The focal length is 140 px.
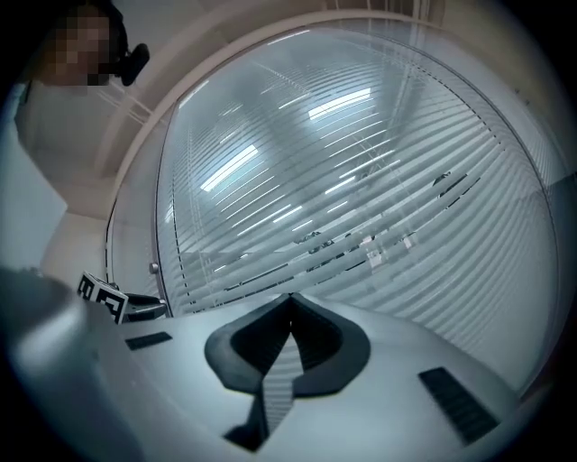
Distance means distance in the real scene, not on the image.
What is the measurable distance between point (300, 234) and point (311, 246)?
0.080 feet

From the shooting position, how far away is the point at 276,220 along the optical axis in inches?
8.41

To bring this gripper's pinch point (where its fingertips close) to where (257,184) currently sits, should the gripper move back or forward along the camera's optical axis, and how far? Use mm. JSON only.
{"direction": "forward", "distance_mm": 132}

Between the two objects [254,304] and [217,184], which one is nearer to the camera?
[254,304]

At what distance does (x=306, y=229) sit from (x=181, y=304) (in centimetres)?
33.8

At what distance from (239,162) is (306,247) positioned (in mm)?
226

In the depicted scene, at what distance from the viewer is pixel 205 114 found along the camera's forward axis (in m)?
0.39

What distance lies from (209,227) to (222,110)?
420 millimetres

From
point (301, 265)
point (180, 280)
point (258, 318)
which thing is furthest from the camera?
point (180, 280)

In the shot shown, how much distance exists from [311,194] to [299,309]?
16.1cm

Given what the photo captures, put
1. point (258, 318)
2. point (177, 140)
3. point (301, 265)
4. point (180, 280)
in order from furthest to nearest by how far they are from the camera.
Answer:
point (177, 140) > point (180, 280) > point (301, 265) > point (258, 318)

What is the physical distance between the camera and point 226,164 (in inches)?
10.98

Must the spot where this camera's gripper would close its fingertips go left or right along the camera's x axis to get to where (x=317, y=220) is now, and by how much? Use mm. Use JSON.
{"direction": "right", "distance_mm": 48}

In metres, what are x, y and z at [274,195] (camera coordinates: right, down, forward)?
(-0.024, -0.056, 0.223)

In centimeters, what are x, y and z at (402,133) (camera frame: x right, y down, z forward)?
(19.9, -16.8, 16.7)

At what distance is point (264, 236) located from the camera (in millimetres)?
216

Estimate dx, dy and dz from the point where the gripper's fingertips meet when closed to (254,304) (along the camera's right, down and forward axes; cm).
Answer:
(-4.8, 6.7, 9.0)

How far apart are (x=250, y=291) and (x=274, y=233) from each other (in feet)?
0.34

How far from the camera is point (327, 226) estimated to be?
0.617ft

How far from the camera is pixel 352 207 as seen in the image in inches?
7.10

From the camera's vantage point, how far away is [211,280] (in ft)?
0.77

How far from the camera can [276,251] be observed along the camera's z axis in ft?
0.68

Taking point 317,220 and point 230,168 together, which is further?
point 230,168

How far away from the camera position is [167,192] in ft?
1.13

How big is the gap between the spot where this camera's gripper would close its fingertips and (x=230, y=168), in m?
0.28

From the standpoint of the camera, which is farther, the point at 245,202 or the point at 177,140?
the point at 177,140

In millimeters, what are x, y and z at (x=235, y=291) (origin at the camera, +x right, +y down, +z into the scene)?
(-92, 108, 213)
